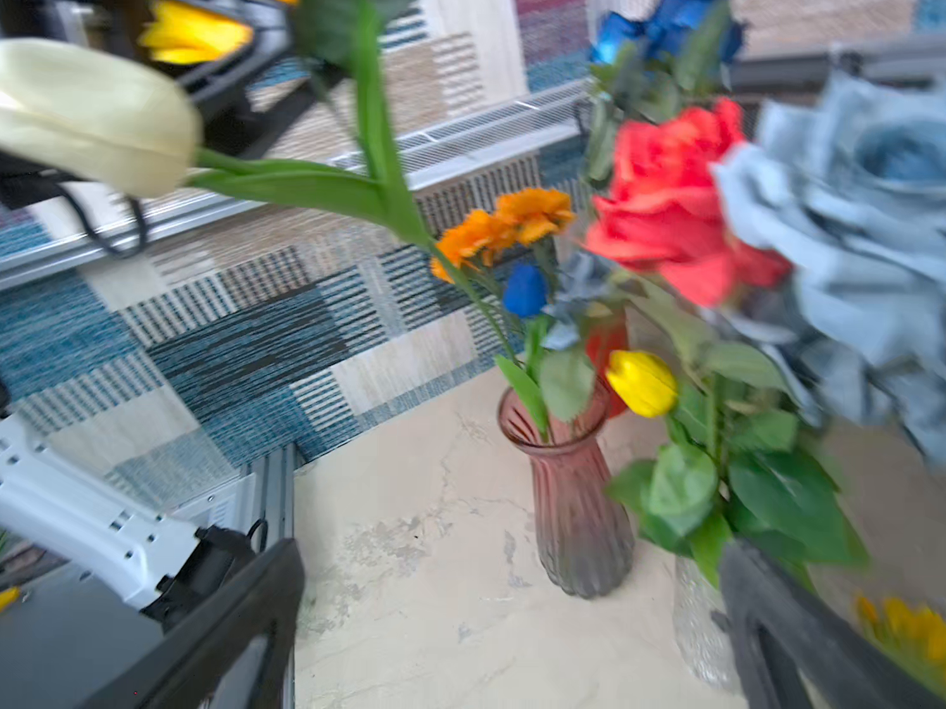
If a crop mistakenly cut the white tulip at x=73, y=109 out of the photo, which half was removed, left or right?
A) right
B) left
B
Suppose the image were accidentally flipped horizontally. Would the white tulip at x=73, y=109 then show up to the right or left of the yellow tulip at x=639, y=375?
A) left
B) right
B
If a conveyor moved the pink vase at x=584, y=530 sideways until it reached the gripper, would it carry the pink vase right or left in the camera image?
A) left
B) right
A
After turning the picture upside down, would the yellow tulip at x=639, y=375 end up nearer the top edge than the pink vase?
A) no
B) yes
A
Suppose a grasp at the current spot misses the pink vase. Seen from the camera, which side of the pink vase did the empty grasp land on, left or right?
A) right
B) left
B
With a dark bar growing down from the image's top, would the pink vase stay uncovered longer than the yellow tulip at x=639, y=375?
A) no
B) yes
B
